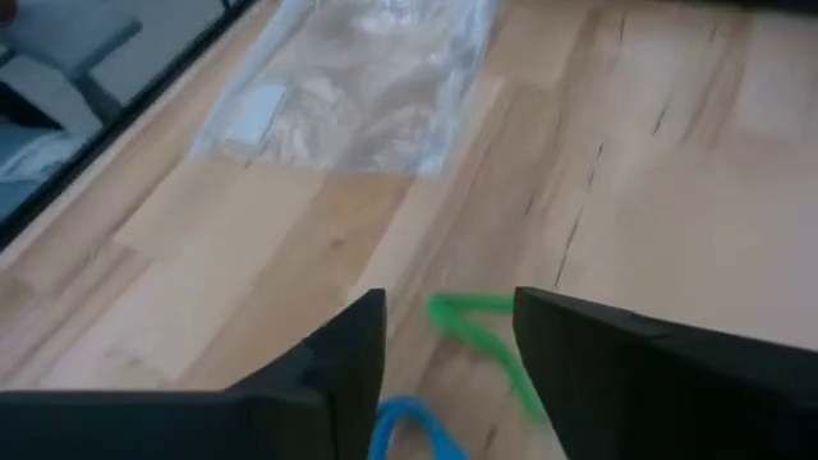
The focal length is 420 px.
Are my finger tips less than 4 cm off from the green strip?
no

